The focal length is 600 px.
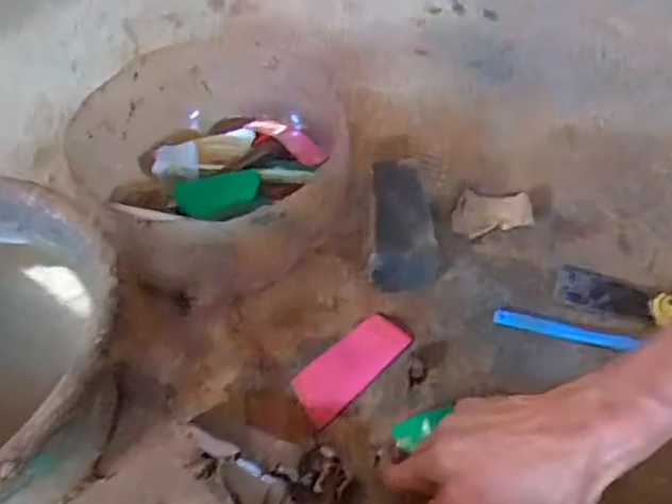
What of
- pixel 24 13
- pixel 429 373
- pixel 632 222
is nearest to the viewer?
pixel 429 373

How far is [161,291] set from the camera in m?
0.544

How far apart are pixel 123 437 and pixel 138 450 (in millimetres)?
17

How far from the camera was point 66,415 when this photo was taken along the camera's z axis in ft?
1.089

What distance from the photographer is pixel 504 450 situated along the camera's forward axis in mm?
356

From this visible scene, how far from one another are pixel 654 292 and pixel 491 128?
0.253 m

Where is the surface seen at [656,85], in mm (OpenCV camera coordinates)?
(378, -196, 711)

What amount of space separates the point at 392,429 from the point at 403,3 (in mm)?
590

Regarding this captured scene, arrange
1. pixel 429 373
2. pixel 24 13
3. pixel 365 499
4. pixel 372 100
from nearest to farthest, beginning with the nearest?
pixel 365 499 < pixel 429 373 < pixel 372 100 < pixel 24 13

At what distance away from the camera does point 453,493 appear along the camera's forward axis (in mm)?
350

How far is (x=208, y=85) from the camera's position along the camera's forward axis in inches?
24.93

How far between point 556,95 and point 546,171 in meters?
0.130

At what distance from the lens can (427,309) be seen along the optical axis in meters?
0.537

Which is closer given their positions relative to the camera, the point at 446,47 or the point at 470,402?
the point at 470,402

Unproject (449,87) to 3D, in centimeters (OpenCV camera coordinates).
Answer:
(13.8, -20.0, 73.7)

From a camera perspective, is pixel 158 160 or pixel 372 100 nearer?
pixel 158 160

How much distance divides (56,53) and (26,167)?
230 mm

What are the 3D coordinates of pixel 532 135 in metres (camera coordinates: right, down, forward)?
(0.219, -0.130, 0.673)

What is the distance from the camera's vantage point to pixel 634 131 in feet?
2.196

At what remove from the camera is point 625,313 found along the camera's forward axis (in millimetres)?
529

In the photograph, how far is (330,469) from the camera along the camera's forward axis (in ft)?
1.475

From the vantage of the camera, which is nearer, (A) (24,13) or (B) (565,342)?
(B) (565,342)

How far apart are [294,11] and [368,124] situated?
28.5cm
